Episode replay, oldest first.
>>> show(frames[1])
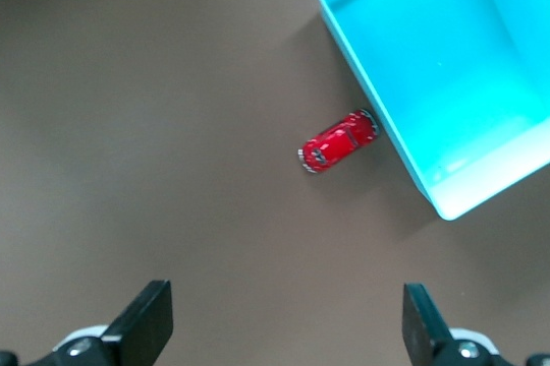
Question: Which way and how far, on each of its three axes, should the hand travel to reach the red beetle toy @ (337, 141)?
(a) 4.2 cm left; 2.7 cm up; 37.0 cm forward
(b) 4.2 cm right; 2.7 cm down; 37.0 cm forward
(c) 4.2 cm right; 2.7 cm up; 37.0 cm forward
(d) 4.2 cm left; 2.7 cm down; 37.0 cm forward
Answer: (c) 4.2 cm right; 2.7 cm up; 37.0 cm forward

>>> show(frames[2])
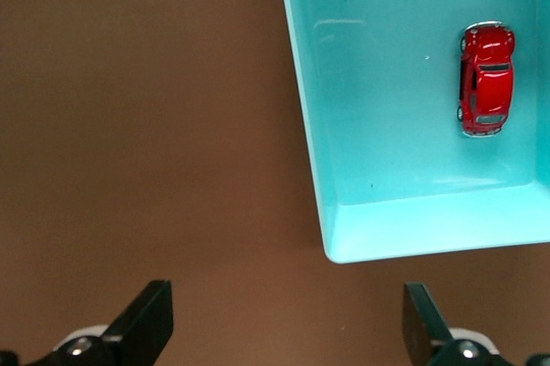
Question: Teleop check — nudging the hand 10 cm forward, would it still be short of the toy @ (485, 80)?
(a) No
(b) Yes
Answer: (b) Yes

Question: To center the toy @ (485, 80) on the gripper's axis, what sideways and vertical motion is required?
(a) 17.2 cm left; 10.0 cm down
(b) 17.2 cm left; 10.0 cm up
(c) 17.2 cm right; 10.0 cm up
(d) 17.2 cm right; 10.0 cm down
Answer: (c) 17.2 cm right; 10.0 cm up

